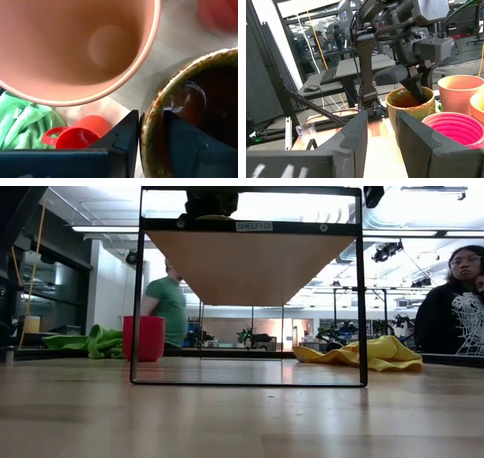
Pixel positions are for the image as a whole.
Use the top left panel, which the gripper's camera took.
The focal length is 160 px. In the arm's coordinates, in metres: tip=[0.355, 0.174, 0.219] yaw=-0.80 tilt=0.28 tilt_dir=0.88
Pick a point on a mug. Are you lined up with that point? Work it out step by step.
Mug: at (232, 99)
Where the gripper would land: (153, 118)
Offset right in the image ≈ 0.071 m
Offset up in the image ≈ 0.009 m
Image right, in the arm's axes = (cos(yaw), sin(yaw)) = (cos(-0.80), sin(-0.80)) = (0.697, -0.717)
Image up, in the arm's axes = (-sin(yaw), cos(yaw)) = (0.717, 0.697)
Move = offset right × image right + offset up × image up = 0.071 × (0.697, -0.717) + 0.009 × (0.717, 0.697) = (0.056, -0.045) m
Goal = tip + move = (0.355, 0.174) + (0.056, -0.045) = (0.411, 0.129) m
Length of the move = √(0.056² + (-0.045)²) = 0.072 m
Lined up (within 0.02 m)? 0.072 ≥ 0.02, so no
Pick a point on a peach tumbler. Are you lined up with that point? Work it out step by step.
Peach tumbler: at (64, 45)
Where the gripper would land: (153, 118)
Offset right in the image ≈ -0.074 m
Offset up in the image ≈ 0.055 m
Image right, in the arm's axes = (cos(yaw), sin(yaw)) = (cos(-0.80), sin(-0.80)) = (0.697, -0.717)
Image up, in the arm's axes = (-sin(yaw), cos(yaw)) = (0.717, 0.697)
Move = offset right × image right + offset up × image up = -0.074 × (0.697, -0.717) + 0.055 × (0.717, 0.697) = (-0.012, 0.091) m
Goal = tip + move = (0.355, 0.174) + (-0.012, 0.091) = (0.343, 0.265) m
Length of the move = √((-0.012)² + 0.091²) = 0.092 m
Lined up (within 0.02 m)? 0.092 ≥ 0.02, so no
